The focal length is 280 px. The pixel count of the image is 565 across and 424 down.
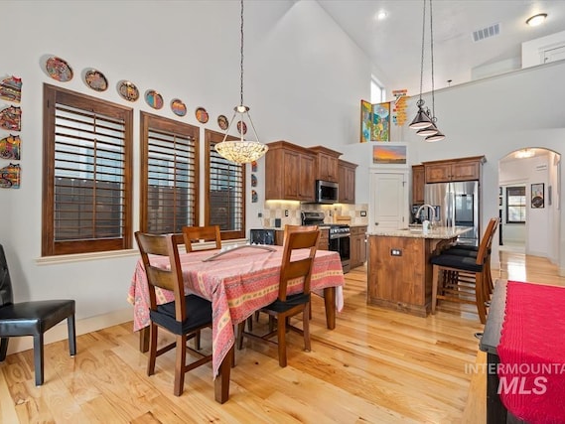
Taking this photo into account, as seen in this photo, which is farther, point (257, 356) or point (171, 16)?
point (171, 16)

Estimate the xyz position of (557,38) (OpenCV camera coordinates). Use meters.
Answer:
(6.29, -3.99, 6.84)

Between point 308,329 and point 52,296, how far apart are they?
2342mm

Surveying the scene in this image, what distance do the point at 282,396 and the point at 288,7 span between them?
593 centimetres

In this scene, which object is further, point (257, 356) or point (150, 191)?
point (150, 191)

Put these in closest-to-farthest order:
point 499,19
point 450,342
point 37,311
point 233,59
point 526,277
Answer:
point 37,311 → point 450,342 → point 233,59 → point 526,277 → point 499,19

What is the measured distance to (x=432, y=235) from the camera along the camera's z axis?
10.7 ft

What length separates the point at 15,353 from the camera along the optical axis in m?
2.31

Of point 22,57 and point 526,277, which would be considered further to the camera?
point 526,277

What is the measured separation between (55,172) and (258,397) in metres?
2.58

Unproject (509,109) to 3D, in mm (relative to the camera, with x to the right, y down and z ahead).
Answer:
(4815, -2173, 6284)

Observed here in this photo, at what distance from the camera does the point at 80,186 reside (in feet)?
8.82

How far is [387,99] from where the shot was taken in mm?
9660

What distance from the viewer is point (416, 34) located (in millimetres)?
6803

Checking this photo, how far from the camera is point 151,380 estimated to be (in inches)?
77.3

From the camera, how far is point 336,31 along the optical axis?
260 inches

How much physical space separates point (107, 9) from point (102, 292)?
2951mm

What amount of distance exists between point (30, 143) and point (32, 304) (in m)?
1.36

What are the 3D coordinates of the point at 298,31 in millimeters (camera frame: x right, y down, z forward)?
(297, -3505, 5533)

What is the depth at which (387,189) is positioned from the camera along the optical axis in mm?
6673

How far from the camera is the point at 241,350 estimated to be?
2.44 m

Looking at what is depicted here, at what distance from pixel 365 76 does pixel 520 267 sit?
5778 millimetres

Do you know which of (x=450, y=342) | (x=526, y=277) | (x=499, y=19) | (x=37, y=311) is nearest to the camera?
(x=37, y=311)
